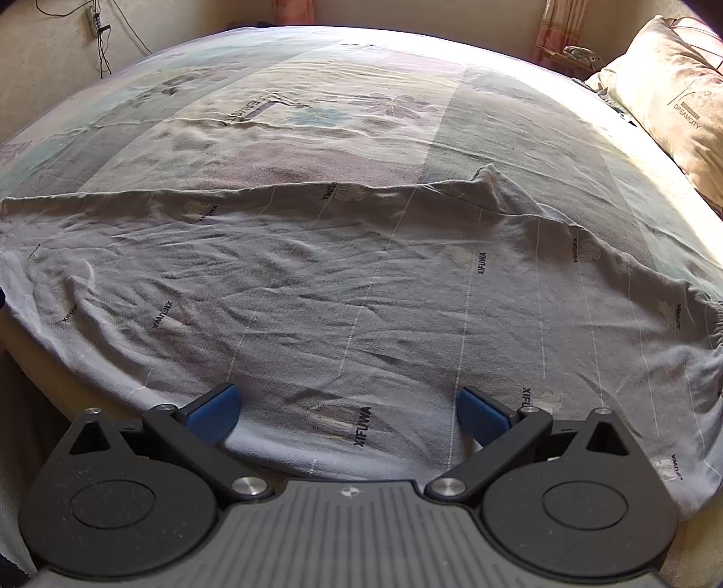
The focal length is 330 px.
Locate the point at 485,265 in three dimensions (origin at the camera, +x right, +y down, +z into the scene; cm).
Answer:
(8.3, -2.8, 19.4)

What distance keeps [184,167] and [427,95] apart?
35.0cm

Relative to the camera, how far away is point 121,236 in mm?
208

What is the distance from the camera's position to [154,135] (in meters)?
0.319

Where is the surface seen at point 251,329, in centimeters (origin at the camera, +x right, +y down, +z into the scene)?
(-5.0, 0.9, 16.5)

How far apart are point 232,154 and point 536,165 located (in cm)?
31.1

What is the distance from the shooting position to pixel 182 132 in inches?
12.60

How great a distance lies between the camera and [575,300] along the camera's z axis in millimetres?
182

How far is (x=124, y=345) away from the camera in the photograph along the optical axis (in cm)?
15.6

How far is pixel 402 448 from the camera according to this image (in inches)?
5.24

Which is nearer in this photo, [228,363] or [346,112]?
[228,363]

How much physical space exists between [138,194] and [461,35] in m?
2.467

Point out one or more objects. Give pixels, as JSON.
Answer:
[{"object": "gathered elastic waistband", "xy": [712, 317]}]

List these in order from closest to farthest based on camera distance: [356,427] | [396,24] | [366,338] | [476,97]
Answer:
[356,427], [366,338], [476,97], [396,24]

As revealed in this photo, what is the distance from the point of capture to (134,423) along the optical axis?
0.259ft

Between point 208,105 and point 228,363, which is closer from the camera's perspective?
point 228,363

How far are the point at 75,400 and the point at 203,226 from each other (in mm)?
141

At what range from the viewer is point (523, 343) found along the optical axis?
0.536ft
